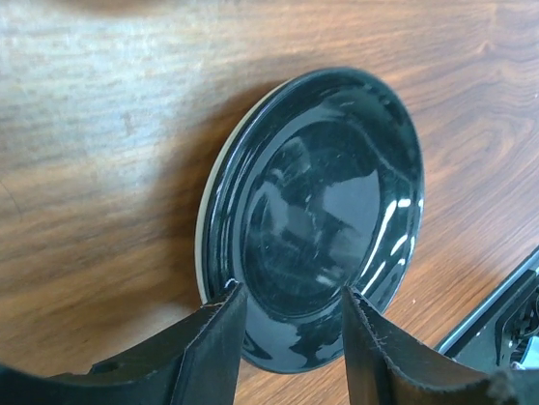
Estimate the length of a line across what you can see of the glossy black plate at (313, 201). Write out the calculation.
Actual span ≈ 14.2 cm
Edges: (262, 367), (356, 69)
Span in the image = √((356 - 262)² + (367 - 69)²) = 312 px
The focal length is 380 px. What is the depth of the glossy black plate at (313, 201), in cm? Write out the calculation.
Depth = focal length · actual span / span in the image = 380 · 14.2 / 312 = 17.3 cm
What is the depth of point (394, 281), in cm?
23.4
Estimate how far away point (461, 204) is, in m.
0.326
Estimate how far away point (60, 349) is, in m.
0.134
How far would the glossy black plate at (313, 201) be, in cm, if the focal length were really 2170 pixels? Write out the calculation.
Depth = focal length · actual span / span in the image = 2170 · 14.2 / 312 = 98.8 cm
